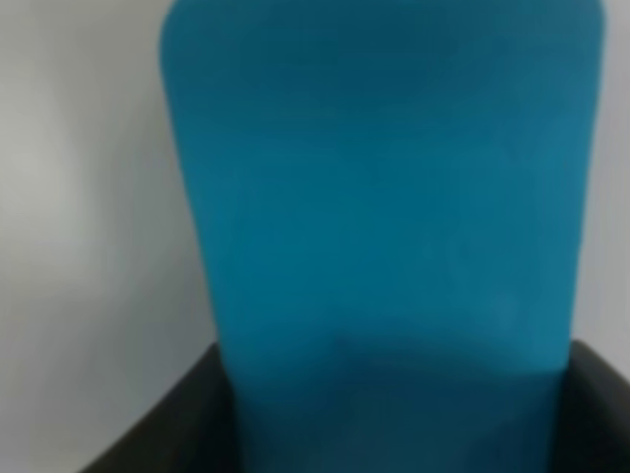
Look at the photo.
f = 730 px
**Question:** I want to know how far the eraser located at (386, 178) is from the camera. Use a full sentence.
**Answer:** Looking through the camera, the eraser located at (386, 178) is about 9.0 centimetres away.

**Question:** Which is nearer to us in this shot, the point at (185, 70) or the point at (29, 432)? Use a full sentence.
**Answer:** Of the point at (185, 70) and the point at (29, 432), the one in front from the camera's view is the point at (185, 70).

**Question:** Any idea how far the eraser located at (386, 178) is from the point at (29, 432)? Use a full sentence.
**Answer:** A string stretched from the eraser located at (386, 178) to the point at (29, 432) would measure 9.8 centimetres.

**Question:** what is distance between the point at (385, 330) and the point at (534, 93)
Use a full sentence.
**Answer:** The actual distance between the point at (385, 330) and the point at (534, 93) is close to 3.6 centimetres.

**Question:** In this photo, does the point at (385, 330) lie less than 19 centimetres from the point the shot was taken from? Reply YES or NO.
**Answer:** YES.

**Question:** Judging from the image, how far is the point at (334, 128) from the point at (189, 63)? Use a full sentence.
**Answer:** A straight line from the point at (334, 128) to the point at (189, 63) would be 1.9 centimetres long.

